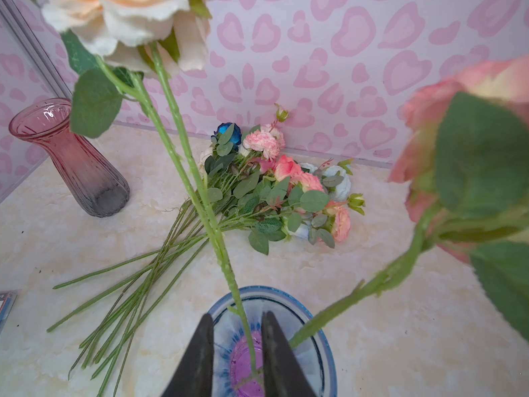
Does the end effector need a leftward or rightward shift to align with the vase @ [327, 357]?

right

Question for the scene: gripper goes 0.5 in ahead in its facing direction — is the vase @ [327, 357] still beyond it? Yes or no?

yes

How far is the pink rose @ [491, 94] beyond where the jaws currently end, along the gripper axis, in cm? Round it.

2

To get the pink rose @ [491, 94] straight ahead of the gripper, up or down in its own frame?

up

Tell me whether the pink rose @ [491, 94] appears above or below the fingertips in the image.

above

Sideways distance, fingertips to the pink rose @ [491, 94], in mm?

right 86

